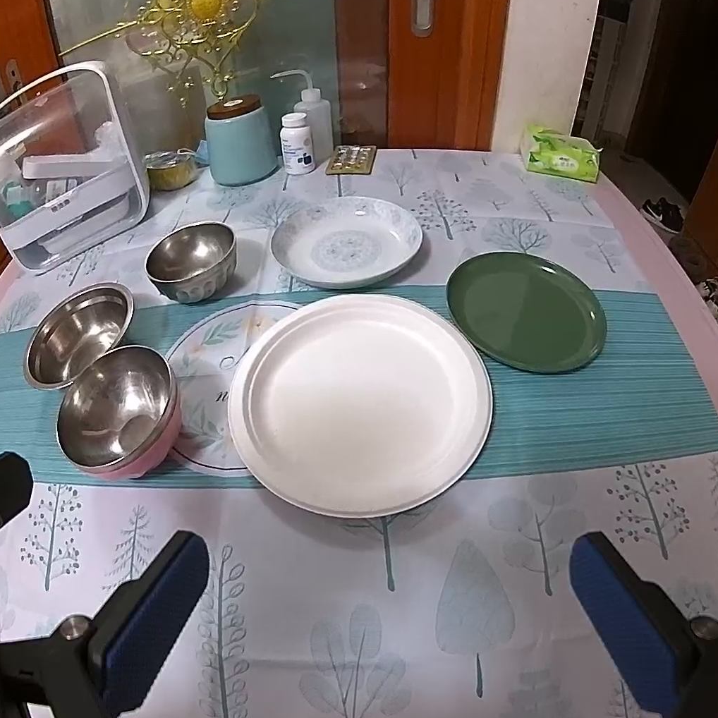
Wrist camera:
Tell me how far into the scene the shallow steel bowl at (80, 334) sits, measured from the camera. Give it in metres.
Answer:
0.412 m.
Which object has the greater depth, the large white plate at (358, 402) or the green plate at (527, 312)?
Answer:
The green plate.
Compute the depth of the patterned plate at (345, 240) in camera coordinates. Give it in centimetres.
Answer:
50.6 cm.
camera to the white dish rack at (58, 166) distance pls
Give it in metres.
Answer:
0.402 m.
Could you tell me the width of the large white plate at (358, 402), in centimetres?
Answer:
23.4 cm.
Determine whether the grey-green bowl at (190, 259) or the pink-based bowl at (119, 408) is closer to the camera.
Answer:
The pink-based bowl.
